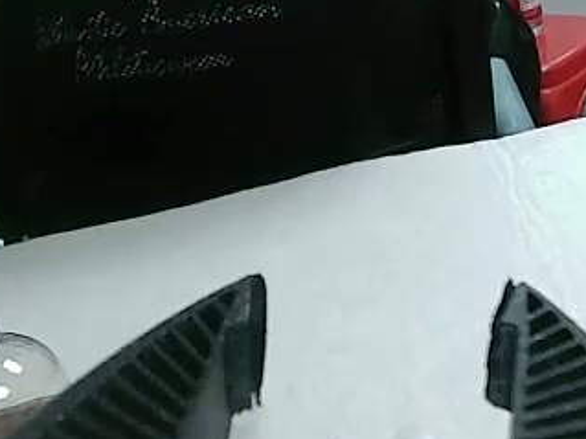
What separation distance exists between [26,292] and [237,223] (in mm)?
118

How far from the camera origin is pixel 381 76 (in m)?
0.63

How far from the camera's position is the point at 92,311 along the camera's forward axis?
42.2 cm

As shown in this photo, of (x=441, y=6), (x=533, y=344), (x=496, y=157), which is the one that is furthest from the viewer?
(x=441, y=6)

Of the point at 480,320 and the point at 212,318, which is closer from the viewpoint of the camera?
the point at 212,318

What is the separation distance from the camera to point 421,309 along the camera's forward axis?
365 millimetres

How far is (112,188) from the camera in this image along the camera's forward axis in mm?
684

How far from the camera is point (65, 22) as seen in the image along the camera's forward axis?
553 mm

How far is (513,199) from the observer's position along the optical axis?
0.42 meters

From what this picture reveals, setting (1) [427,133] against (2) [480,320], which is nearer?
(2) [480,320]

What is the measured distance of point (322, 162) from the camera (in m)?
0.68

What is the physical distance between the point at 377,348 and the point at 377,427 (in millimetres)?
45

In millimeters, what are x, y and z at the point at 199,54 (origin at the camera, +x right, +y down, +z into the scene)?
(-67, -118, 586)

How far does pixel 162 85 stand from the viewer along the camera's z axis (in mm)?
604

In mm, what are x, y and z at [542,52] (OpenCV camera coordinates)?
(464, -310, 1512)

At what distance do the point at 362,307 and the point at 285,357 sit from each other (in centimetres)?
4.3

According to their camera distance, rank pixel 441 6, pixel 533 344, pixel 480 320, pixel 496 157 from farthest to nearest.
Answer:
pixel 441 6 → pixel 496 157 → pixel 480 320 → pixel 533 344

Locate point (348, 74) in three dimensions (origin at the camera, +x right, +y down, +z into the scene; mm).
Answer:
(42, -110, 622)

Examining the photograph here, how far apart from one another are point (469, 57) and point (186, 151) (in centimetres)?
23.4

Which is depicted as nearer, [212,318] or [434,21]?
[212,318]

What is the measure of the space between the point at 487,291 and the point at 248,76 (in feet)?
0.99

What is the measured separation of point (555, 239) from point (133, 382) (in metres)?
0.32

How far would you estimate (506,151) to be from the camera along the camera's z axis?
46.4cm
